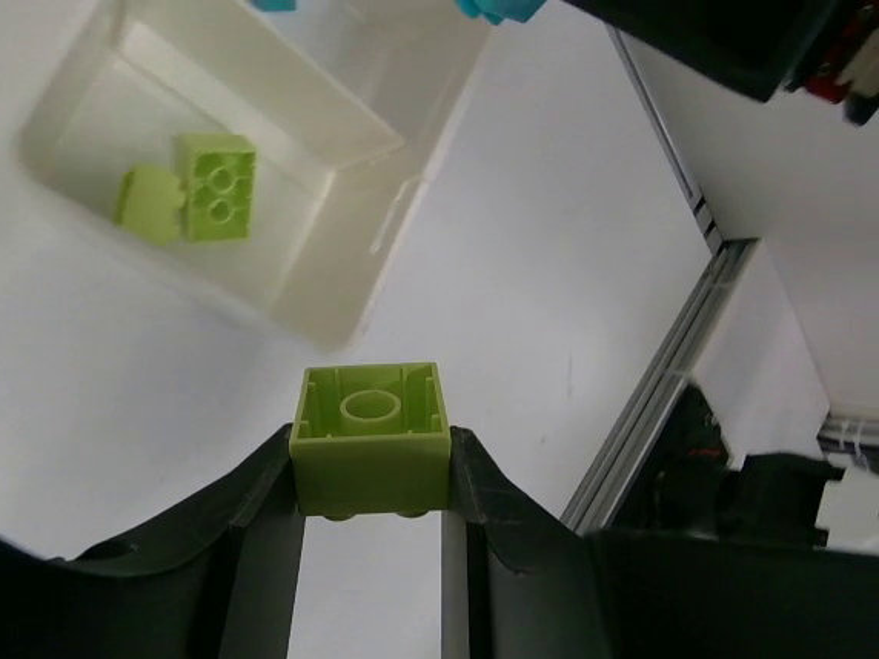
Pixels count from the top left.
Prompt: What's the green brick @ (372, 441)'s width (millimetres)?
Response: about 31mm

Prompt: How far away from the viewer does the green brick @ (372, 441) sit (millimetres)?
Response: about 116mm

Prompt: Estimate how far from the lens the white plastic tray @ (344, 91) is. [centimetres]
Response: about 27.2cm

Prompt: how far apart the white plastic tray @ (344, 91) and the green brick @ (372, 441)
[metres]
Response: about 0.211m

